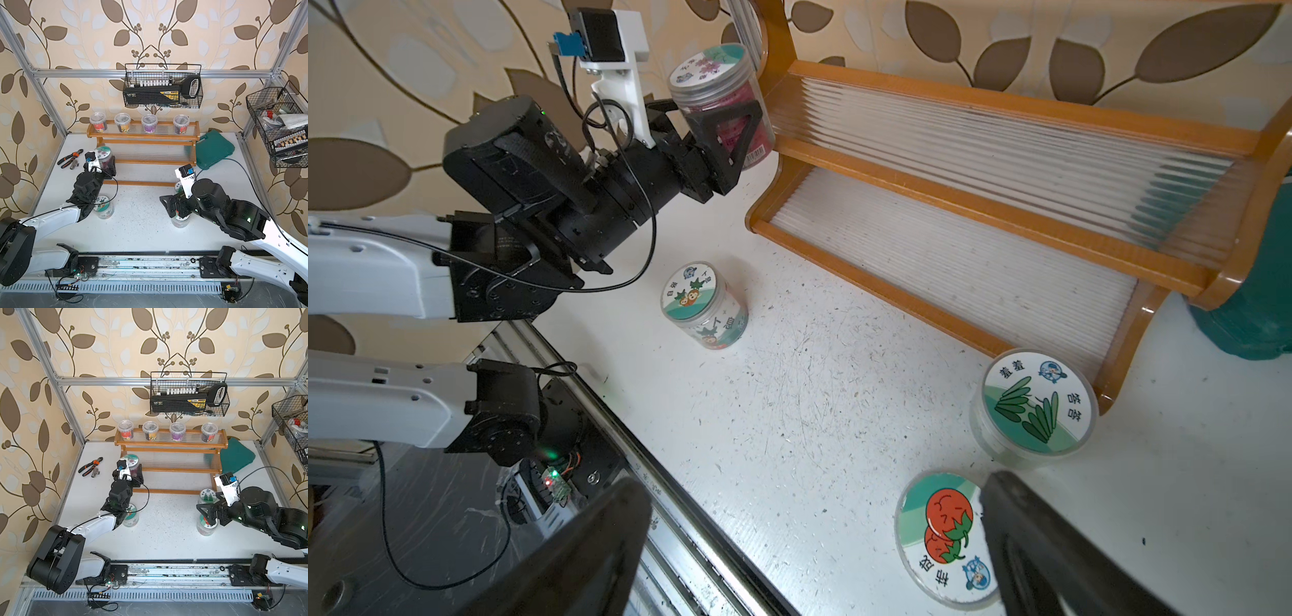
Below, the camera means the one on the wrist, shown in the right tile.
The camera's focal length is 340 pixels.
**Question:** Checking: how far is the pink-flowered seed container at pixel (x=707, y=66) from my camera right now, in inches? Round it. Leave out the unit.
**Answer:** 13

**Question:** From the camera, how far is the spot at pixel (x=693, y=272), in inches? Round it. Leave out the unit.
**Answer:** 18

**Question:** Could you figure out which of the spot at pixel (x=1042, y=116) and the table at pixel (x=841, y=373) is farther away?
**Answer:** table at pixel (x=841, y=373)

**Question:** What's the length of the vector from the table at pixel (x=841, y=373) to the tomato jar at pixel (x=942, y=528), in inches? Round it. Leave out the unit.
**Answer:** 8

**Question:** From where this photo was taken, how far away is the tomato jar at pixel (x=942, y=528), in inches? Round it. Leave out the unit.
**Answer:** 10

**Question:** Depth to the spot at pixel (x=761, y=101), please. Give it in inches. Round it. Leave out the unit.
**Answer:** 14

